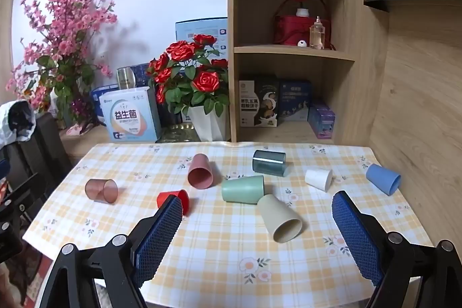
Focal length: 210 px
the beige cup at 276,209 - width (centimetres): 6.4
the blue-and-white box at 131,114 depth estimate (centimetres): 78.1
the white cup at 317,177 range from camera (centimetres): 54.2
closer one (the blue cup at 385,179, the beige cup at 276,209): beige cup
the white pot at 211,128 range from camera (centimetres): 73.9
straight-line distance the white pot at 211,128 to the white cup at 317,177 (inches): 16.2
